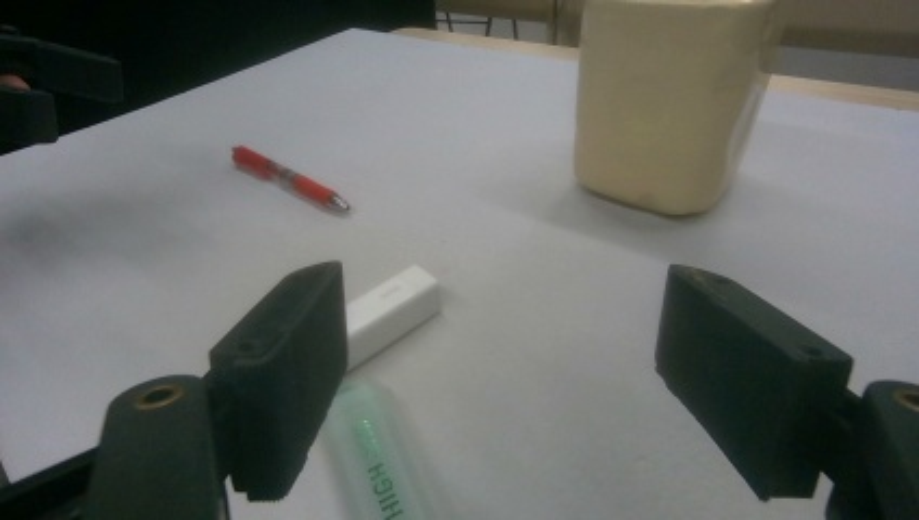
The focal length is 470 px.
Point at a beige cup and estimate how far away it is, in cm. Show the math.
Pixel: (677, 55)
Edges: (577, 100), (757, 109)
Size in pixels = √((757 - 577)² + (109 - 100)²) = 180 px
Real size ≈ 8.9 cm
Distance = focal length · real size / size in pixels = 470 · 8.9 / 180 = 23.2 cm
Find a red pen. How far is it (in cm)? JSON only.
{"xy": [250, 159], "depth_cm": 35.2}
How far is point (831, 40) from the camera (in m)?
1.327
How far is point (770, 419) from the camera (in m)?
0.070
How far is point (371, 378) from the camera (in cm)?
20.3
